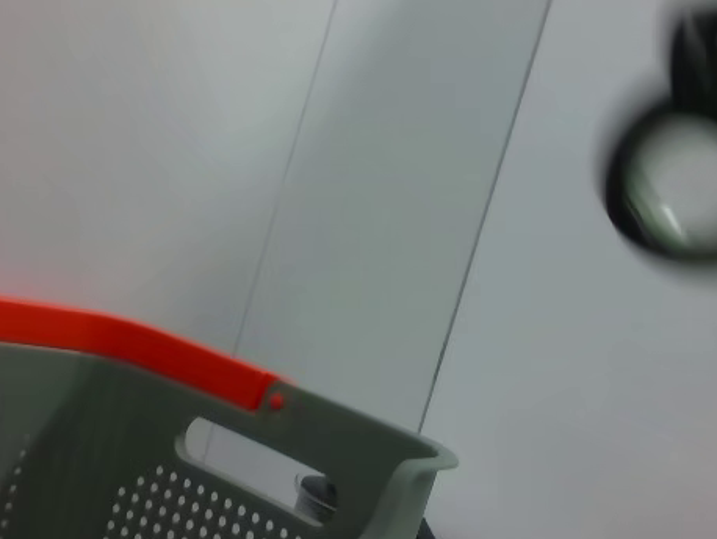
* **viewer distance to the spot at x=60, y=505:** 21.3 inches
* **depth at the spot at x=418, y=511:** 16.1 inches
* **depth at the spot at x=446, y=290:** 38.6 inches
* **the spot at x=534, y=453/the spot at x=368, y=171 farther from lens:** the spot at x=534, y=453
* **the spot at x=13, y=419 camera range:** 20.5 inches
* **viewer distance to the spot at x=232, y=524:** 20.1 inches
